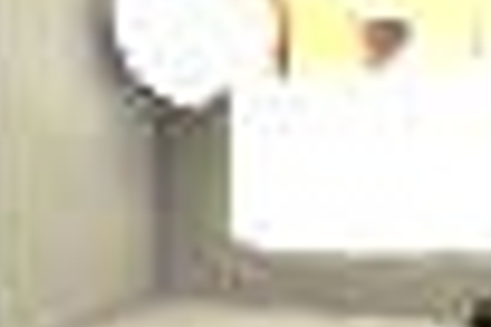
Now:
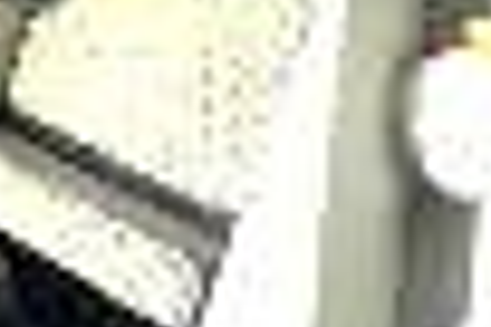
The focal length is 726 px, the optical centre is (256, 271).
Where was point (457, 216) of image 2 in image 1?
[206, 126]
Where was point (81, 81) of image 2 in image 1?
out of view
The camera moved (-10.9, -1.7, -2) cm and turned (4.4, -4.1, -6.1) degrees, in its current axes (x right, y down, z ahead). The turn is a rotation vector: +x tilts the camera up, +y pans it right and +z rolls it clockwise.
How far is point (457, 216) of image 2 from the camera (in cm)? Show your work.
Same point in image 1: (206, 126)
Lens distortion: small
Without the rotation = (206, 126) rotated by (-4.4, 4.1, 6.1) degrees = (271, 182)
Shift in x = 271 − 457 = -186 px
Pixels from centre = 271 − 256 = 15 px
Depth = (focal length × move right − pixels from centre × move ahead) ÷ shift = (726 × (-10.9) − 15 × (-2)) ÷ (-186) = (-7913.4 − (-30)) ÷ (-186) = -7883.4 ÷ (-186) = 42.4 cm
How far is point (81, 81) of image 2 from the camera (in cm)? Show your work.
Same point in image 1: out of view, so can't triangulate
Depth ≈ 95.9 cm
